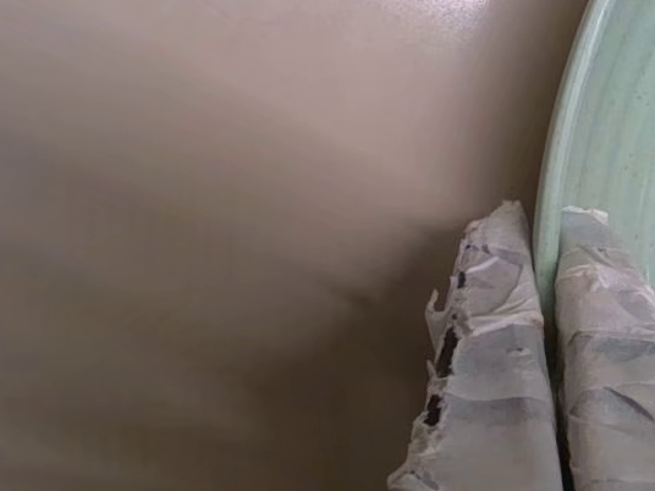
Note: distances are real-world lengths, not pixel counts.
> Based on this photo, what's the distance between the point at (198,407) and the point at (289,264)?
29mm
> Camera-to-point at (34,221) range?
123mm
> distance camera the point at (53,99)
118mm
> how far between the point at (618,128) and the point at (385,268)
47mm
